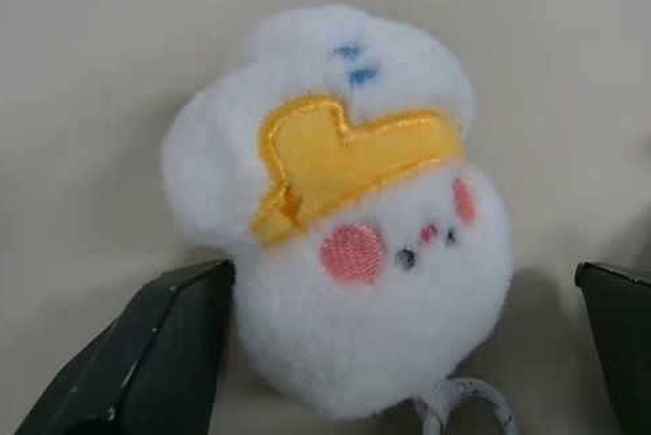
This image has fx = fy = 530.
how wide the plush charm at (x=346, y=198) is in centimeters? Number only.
4.5

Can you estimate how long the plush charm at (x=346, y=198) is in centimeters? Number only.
7.5

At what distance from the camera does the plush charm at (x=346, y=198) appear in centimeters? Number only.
8.5

